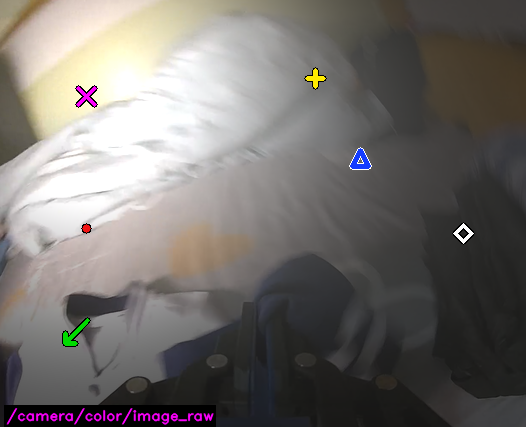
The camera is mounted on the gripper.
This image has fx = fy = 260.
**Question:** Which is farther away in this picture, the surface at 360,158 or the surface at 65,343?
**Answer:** the surface at 360,158

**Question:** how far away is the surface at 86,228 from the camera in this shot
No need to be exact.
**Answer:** 54 cm

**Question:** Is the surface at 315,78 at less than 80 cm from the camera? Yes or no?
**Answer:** yes

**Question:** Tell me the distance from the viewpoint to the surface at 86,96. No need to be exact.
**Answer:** 72 cm

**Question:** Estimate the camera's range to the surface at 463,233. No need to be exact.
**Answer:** 15 cm

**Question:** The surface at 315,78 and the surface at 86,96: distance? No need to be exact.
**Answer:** 80 cm

